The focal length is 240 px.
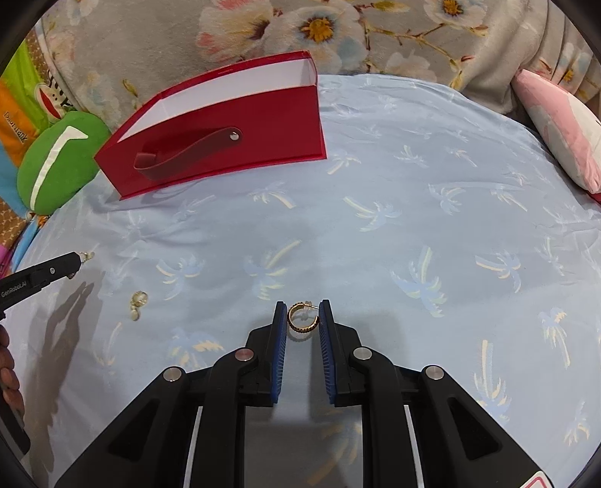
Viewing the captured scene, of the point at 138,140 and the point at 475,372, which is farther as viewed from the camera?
the point at 138,140

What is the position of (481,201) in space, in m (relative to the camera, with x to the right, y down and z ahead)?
(0.186, -0.045, 0.188)

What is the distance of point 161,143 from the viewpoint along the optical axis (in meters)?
0.232

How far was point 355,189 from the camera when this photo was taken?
0.218 m

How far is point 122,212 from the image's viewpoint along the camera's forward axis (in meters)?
0.258

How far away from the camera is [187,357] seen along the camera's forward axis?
0.126m

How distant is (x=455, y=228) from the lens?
0.169 m

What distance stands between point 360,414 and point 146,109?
0.545 metres

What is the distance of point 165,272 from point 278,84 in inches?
15.79

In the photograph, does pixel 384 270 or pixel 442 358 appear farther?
pixel 384 270

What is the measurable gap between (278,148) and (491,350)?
27.5 cm

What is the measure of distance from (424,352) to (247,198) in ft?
0.662

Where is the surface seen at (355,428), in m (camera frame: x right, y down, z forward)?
(0.028, 0.093, 0.090)

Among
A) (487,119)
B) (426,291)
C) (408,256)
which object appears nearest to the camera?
(426,291)

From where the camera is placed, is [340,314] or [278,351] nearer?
[278,351]

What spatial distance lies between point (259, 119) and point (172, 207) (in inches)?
5.45

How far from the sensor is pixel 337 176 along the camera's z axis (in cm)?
23.7

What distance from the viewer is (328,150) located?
0.911 feet

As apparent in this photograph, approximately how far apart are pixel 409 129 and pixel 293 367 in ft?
1.175

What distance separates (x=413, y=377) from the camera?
0.212 feet

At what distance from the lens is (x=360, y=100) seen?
35.5cm

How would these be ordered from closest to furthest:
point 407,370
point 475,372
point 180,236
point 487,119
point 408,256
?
1. point 407,370
2. point 475,372
3. point 408,256
4. point 180,236
5. point 487,119

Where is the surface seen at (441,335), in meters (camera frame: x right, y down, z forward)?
(0.084, 0.054, 0.115)
